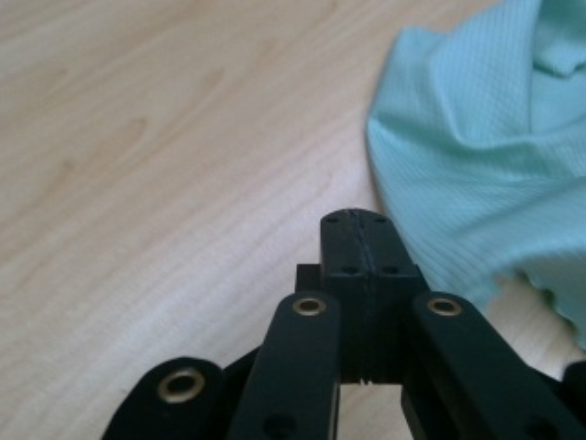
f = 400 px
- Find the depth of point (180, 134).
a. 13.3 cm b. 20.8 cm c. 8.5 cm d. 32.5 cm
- b.
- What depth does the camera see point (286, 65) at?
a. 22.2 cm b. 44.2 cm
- a.
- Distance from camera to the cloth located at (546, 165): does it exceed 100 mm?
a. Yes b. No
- a.
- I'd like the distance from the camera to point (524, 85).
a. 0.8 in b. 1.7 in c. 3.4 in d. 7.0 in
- d.
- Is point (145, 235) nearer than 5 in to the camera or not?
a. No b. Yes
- a.
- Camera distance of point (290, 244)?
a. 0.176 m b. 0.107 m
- a.
